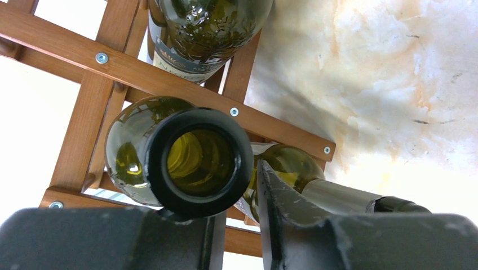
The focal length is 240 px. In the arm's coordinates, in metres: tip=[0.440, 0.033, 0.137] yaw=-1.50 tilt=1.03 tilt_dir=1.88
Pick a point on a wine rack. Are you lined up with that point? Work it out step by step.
Wine rack: pixel (37, 42)
Where the gripper would land if it went straight down: (375, 90)
Gap right in the picture ≈ -0.131 m
Gap up in the picture ≈ 0.033 m
Picture right, in the arm's axes = (cos(yaw), sin(yaw)) = (cos(-1.50), sin(-1.50)) = (0.071, -0.997)
Picture up, in the arm's axes = (-sin(yaw), cos(yaw)) = (0.997, 0.071)
Move = gap right × picture right + gap up × picture up = -0.131 × (0.071, -0.997) + 0.033 × (0.997, 0.071) = (0.024, 0.133) m
New position = tip + move = (0.440, 0.033) + (0.024, 0.133) = (0.464, 0.166) m
Distance to move = √(0.024² + 0.133²) = 0.135 m
Lined up (within 0.02 m)? 0.135 ≥ 0.02, so no
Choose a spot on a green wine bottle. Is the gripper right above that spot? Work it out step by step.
Green wine bottle: pixel (166, 144)
Where the gripper would land if it went straight down: (375, 90)
Gap right in the picture ≈ 0.010 m, ignoring height (the point only appears left of the landing spot because of the viewpoint)
Gap up in the picture ≈ 0.080 m, ignoring height (the point only appears below the landing spot because of the viewpoint)
Picture right, in the arm's axes = (cos(yaw), sin(yaw)) = (cos(-1.50), sin(-1.50)) = (0.071, -0.997)
Picture up, in the arm's axes = (-sin(yaw), cos(yaw)) = (0.997, 0.071)
Move = gap right × picture right + gap up × picture up = 0.010 × (0.071, -0.997) + 0.080 × (0.997, 0.071) = (0.080, -0.004) m
New position = tip + move = (0.440, 0.033) + (0.080, -0.004) = (0.520, 0.029) m
Distance to move = √(0.080² + (-0.004)²) = 0.080 m
Lined up (within 0.02 m)? 0.080 ≥ 0.02, so no
